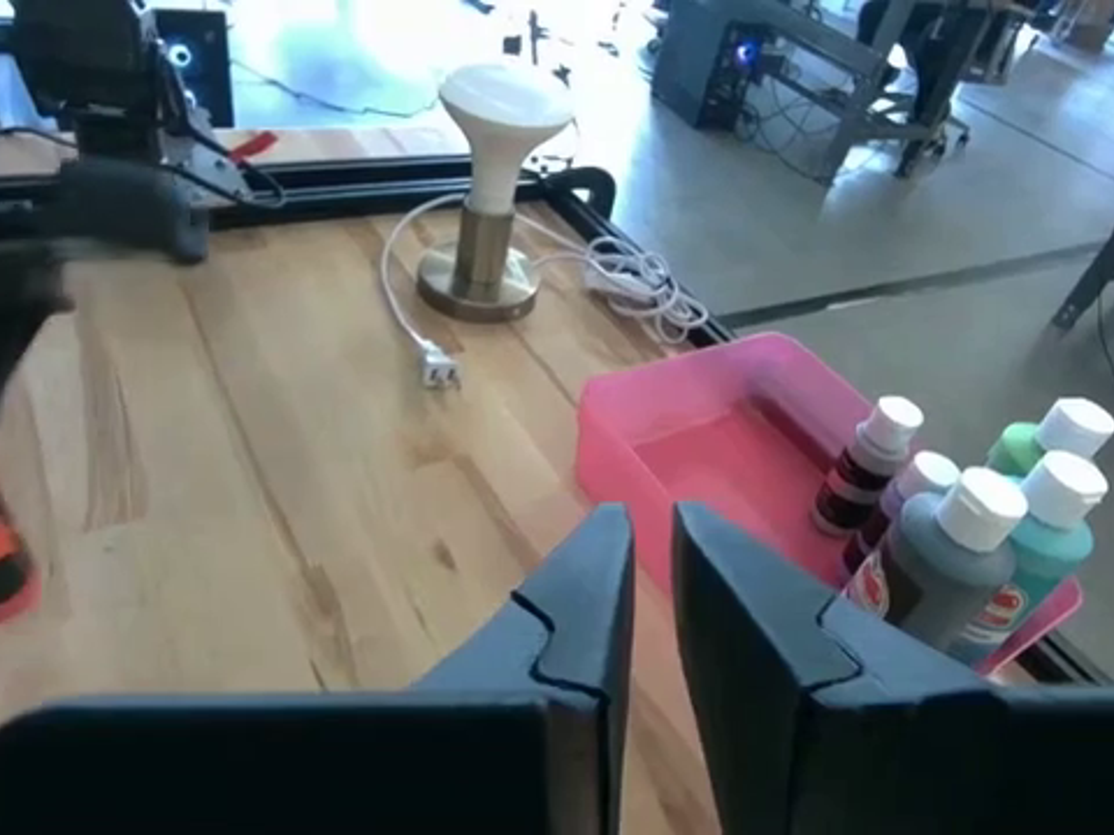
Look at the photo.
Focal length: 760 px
> Does the white cap seen at (982, 509) measure less than 4.8 centimetres from side to side? Yes or no?
Yes
> Who's closer to the camera, the small dark bottle seen at (869, 462) or the white cap seen at (982, 509)? Reply in plain English.
Of the small dark bottle seen at (869, 462) and the white cap seen at (982, 509), the one in front from the camera's view is the white cap.
